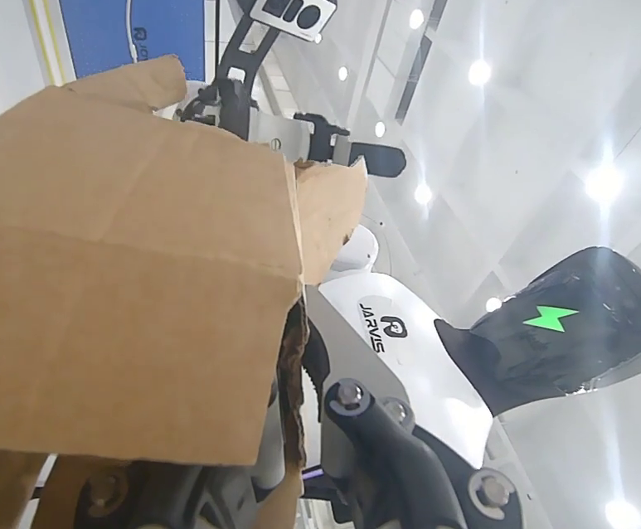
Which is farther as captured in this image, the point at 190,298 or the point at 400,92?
the point at 400,92

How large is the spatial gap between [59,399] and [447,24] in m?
6.152

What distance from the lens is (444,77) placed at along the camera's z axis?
17.285 ft

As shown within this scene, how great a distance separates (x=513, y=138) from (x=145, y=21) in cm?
385.4

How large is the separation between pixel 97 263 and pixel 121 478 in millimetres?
39

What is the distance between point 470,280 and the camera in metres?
5.088

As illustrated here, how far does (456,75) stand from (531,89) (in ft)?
3.346

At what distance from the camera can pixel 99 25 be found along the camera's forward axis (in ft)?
8.582

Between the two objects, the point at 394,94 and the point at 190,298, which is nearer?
the point at 190,298

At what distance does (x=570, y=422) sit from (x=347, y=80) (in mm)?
5721

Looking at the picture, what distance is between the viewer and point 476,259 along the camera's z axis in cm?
503.6

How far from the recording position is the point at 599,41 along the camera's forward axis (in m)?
3.767

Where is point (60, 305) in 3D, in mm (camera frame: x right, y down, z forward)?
(-42, 7, 61)

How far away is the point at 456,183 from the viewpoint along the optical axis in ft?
17.345

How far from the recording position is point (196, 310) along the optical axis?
2.61 inches

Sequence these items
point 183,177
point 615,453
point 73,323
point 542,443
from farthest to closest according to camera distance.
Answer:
point 542,443 > point 615,453 > point 183,177 > point 73,323

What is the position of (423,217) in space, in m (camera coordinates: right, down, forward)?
(1.451, -0.657, 5.743)

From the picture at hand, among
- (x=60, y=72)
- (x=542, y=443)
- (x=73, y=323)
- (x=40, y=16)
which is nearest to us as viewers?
(x=73, y=323)

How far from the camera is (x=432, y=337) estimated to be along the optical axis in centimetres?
49.5

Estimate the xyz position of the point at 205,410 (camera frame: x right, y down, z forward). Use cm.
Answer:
(-1.9, 2.4, 6.2)

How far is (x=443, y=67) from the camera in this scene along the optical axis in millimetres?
5253

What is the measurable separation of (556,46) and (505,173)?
1.322 metres

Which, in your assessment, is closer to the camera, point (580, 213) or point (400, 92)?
point (580, 213)
